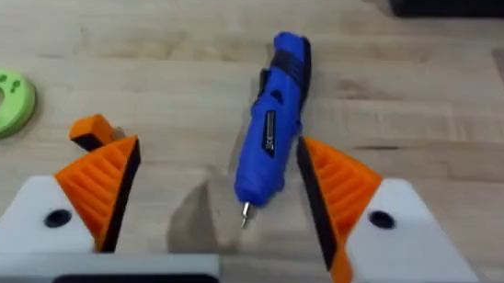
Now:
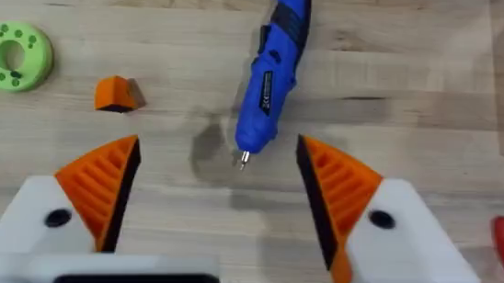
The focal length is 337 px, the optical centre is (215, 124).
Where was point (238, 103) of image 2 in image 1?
[237, 152]
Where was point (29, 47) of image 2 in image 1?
[11, 91]
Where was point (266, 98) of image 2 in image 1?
[269, 139]
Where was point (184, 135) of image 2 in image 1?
[173, 191]
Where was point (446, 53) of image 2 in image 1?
[461, 103]
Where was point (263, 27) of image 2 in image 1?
[263, 72]
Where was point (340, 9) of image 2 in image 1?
[341, 61]
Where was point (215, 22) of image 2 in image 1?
[212, 72]
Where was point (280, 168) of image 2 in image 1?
[290, 232]
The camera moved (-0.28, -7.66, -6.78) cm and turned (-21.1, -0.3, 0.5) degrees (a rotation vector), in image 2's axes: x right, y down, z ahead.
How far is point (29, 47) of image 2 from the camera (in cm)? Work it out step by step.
Match in image 1: (11, 91)
Lens distortion: small
Corrected for the turn = (11, 91) rotated by (21.1, 0.3, -0.5) degrees = (-10, -43)
Disparity in y = -43 - 47 = -90 px
Pixels from centre = -43 - 124 = -167 px
Depth = (focal length × move down - pixels from centre × move ahead) / disparity = (337 × (-7.66) - (-167) × (-6.78)) / (-90) = (-2581.42 - 1132.26) / (-90) = -3713.68 / (-90) = 41.3 cm
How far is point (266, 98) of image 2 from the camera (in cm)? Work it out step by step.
Match in image 1: (269, 139)
Lens distortion: small
Corrected for the turn = (269, 139) rotated by (21.1, 0.3, -0.5) degrees = (273, 10)
Disparity in y = 10 - 98 = -88 px
Pixels from centre = 10 - 124 = -114 px
Depth = (focal length × move down - pixels from centre × move ahead) / disparity = (337 × (-7.66) - (-114) × (-6.78)) / (-88) = (-2581.42 - 772.92) / (-88) = -3354.34 / (-88) = 38.1 cm
